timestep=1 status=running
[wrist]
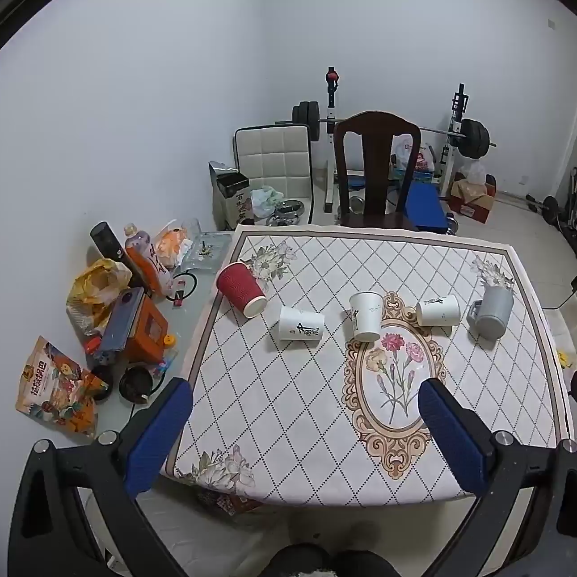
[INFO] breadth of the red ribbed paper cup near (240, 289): 7.9 cm
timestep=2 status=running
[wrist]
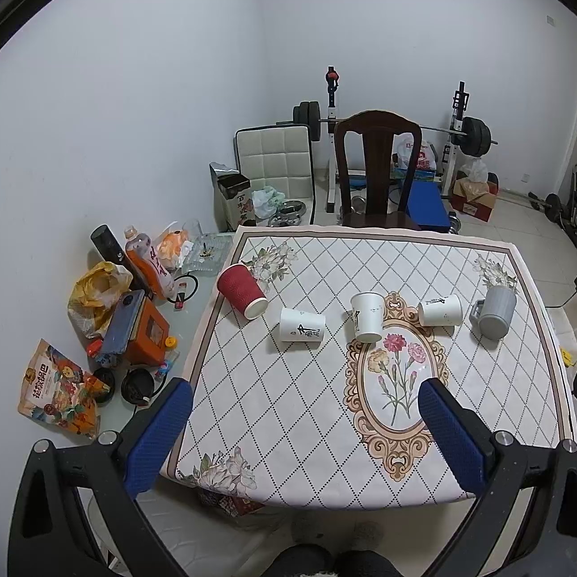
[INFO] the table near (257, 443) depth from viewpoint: 44.8 cm
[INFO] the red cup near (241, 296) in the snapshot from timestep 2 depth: 58.4 cm
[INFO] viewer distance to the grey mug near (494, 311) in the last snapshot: 48.7 cm
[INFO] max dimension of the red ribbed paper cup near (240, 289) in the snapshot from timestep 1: 13.1 cm
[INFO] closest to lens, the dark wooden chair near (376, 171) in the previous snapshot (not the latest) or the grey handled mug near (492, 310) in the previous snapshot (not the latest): the grey handled mug
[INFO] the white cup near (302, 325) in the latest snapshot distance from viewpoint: 53.1 cm
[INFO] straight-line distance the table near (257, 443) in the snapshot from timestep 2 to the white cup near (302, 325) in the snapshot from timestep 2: 24.2 cm
